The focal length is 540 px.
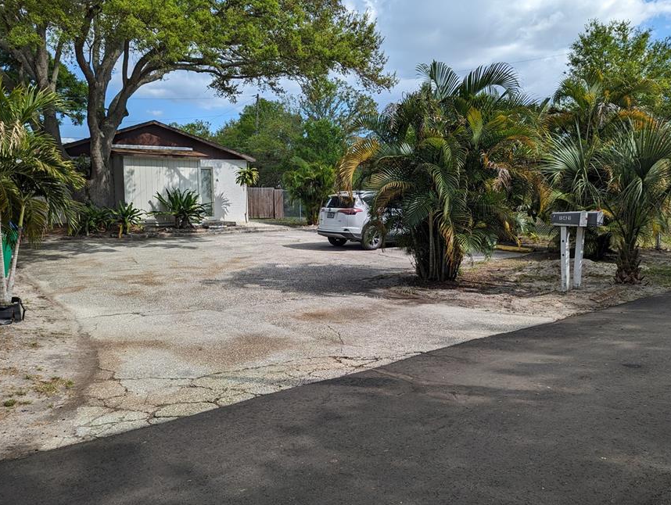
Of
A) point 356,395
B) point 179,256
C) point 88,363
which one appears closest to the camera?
point 356,395

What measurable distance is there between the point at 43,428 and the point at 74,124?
26.2m

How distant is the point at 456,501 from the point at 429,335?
3729 millimetres

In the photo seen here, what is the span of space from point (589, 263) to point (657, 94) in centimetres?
591

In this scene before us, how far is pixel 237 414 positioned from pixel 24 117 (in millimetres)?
5083

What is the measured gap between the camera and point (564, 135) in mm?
12218

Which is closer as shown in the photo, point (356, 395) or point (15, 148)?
point (356, 395)

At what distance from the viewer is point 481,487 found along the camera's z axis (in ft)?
9.68

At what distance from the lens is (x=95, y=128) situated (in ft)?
61.7

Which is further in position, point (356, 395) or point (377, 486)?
point (356, 395)

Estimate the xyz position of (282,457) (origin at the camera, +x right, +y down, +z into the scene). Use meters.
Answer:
(-0.32, 1.25, 3.35)

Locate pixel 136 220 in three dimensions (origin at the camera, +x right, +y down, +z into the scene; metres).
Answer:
(-7.05, -1.13, 19.25)

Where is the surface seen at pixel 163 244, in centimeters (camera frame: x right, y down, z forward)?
(-529, -26, 1678)

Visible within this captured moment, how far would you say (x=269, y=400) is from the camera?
172 inches

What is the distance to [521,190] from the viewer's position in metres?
9.34

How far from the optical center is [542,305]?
27.2 feet

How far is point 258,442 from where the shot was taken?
358 centimetres

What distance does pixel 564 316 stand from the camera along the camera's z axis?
7.58 meters

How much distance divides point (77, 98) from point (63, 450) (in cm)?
2510

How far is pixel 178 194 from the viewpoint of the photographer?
20526mm

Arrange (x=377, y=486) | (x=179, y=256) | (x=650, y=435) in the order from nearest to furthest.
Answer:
(x=377, y=486), (x=650, y=435), (x=179, y=256)

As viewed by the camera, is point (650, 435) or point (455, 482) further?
point (650, 435)

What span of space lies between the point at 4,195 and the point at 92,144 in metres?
13.5
